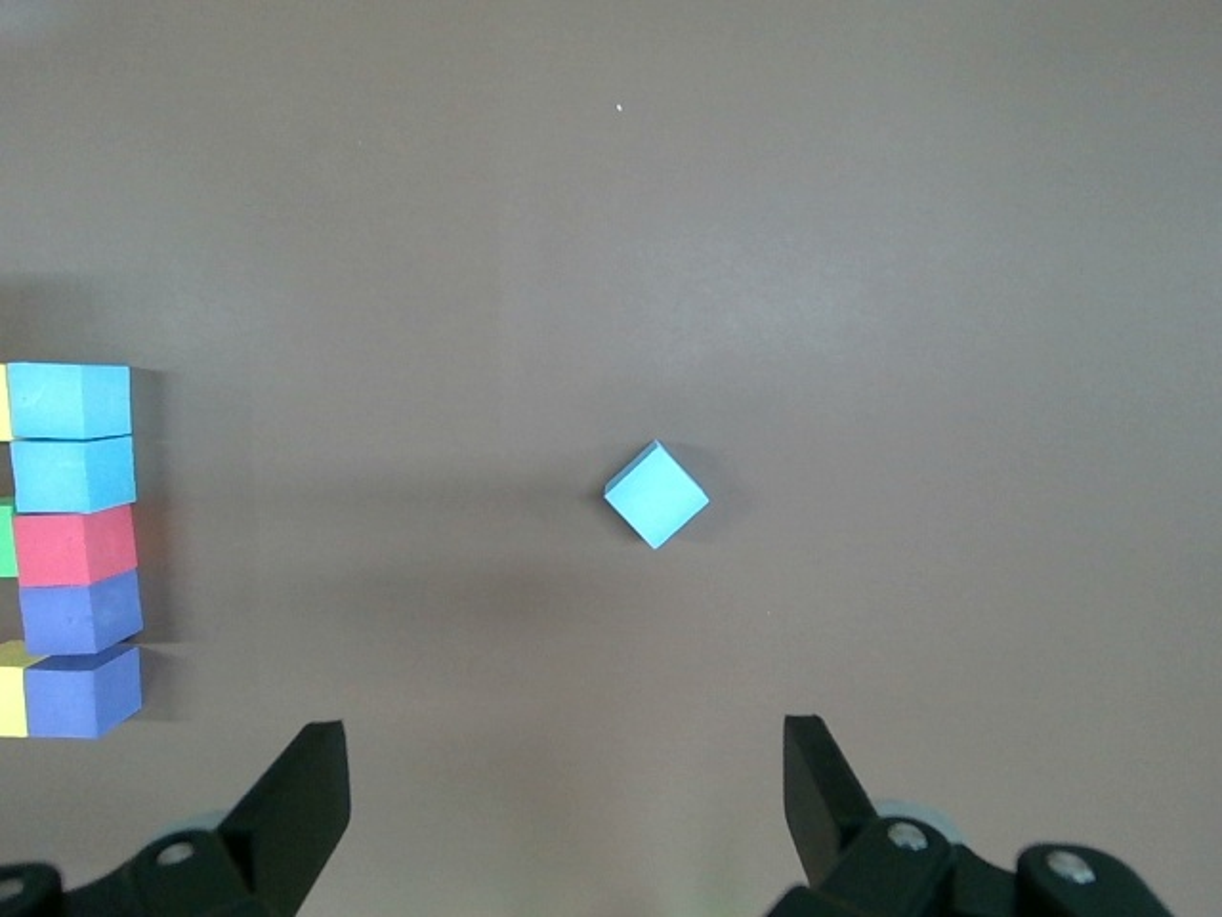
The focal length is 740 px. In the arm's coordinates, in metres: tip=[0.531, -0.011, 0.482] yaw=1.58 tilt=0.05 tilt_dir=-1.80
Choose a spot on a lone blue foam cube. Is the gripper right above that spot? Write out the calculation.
Lone blue foam cube: pixel (655, 493)
Spot straight below the gripper: (622, 479)
Gap right in the image ≈ 0.027 m
Gap up in the image ≈ -0.012 m
Image right, in the arm's axes = (cos(yaw), sin(yaw)) = (cos(1.58), sin(1.58)) = (-0.009, 1.000)
Image up, in the arm's axes = (-sin(yaw), cos(yaw)) = (-1.000, -0.009)
Move = gap right · image right + gap up · image up = 0.027 · (-0.009, 1.000) + (-0.012) · (-1.000, -0.009) = (0.012, 0.027) m
New position = tip + move = (0.531, -0.011) + (0.012, 0.027) = (0.543, 0.016) m
Length of the move = √(0.012² + 0.027²) = 0.030 m
Lined up (within 0.02 m)? 0.030 ≥ 0.02, so no
